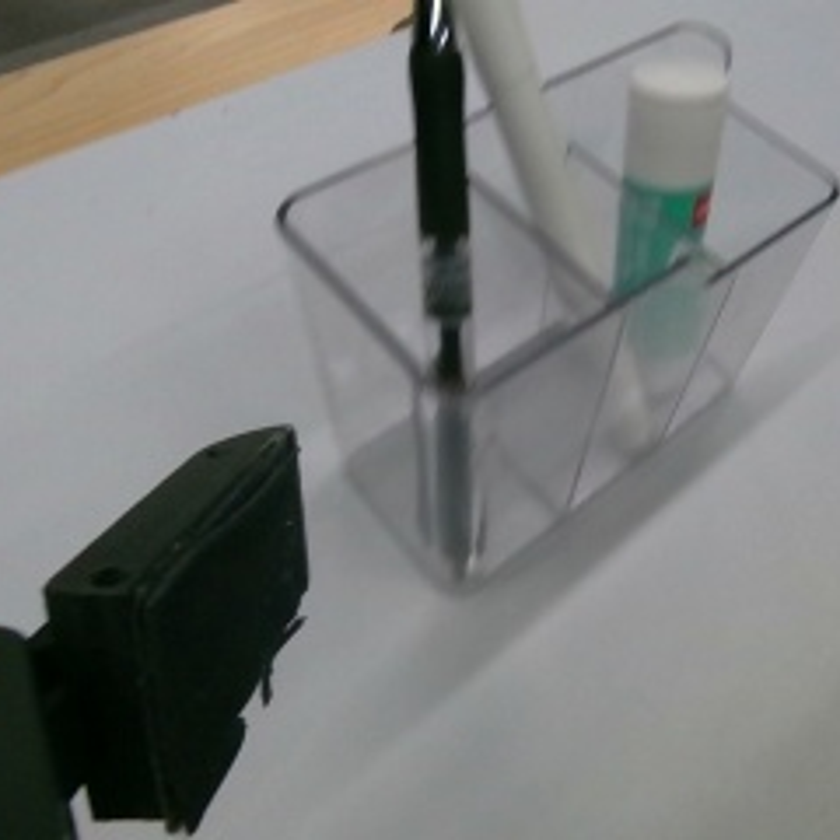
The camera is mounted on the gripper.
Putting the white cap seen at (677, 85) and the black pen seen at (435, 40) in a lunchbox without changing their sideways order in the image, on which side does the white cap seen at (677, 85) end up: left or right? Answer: right
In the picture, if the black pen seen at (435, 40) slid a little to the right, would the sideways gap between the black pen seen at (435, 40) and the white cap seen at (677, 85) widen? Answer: no
